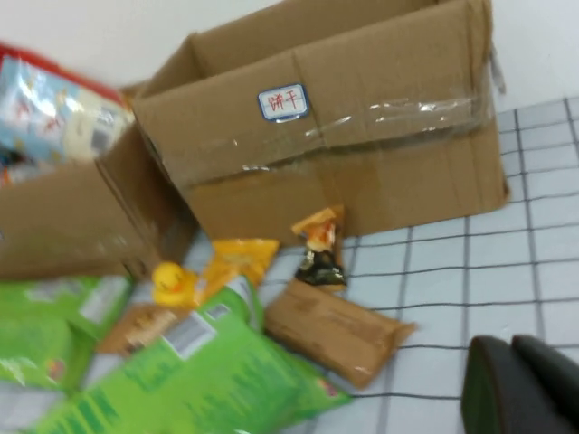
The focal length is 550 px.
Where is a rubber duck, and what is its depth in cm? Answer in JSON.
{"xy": [174, 289], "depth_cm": 50.1}
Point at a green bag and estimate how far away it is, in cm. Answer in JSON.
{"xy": [213, 377], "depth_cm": 34.5}
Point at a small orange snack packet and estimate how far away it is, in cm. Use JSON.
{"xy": [320, 270], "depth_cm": 47.0}
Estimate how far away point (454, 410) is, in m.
0.347
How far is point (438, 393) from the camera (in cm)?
36.0
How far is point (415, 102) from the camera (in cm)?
40.6
